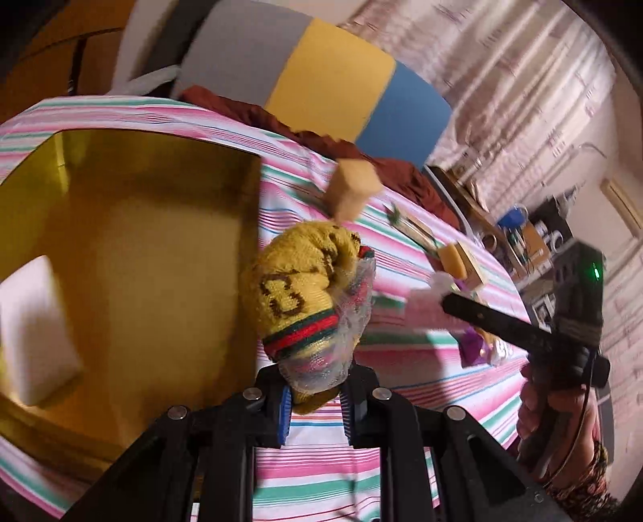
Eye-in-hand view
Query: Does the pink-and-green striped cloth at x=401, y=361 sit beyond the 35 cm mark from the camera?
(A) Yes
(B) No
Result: B
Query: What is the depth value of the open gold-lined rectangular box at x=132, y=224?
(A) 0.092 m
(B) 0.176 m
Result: B
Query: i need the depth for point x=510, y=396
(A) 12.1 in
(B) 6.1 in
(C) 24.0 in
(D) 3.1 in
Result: A
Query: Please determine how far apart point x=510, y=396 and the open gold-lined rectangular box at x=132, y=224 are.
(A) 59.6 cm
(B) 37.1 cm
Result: A
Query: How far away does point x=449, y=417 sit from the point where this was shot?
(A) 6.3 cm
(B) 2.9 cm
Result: A
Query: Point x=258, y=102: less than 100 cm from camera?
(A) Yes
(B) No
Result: A
